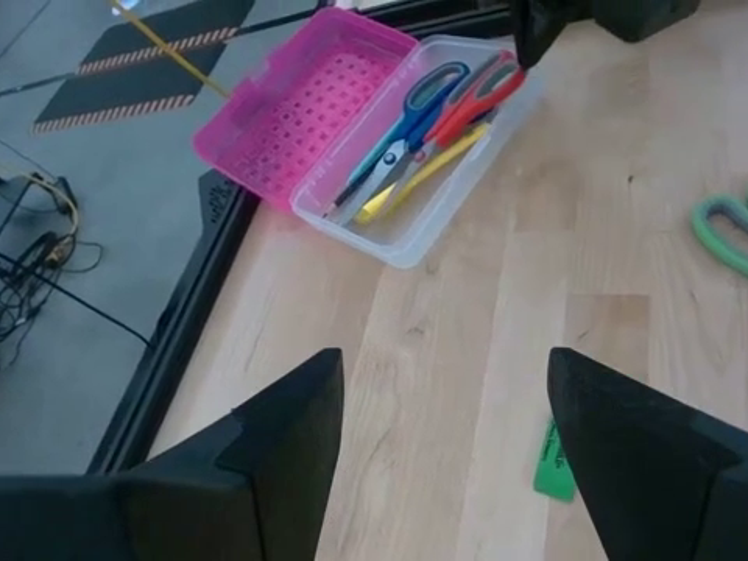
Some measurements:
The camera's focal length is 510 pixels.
[request] find the forward offset of the yellow pencil at (423, 169) from the fingertips along the approach axis
Measure in m. No need to be exact. Leave out the unit.
[reply] 0.32
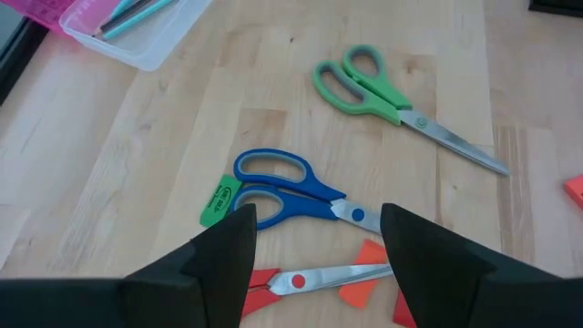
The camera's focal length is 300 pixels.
[request] find the forward offset of the red scissors at (310, 277) from the fingertips along the approach axis
Measure in m. No need to be exact. Leave out the unit.
[reply] 0.08
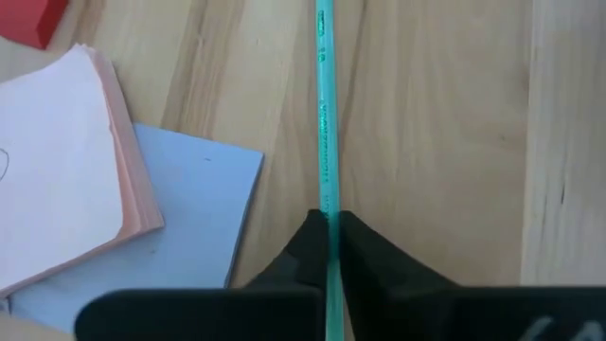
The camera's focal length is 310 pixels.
[request] find the forward offset of the teal pencil at (325, 142) from the fingertips along the approach axis
Measure in m. No need to be exact. Leave out the unit.
[reply] 0.01
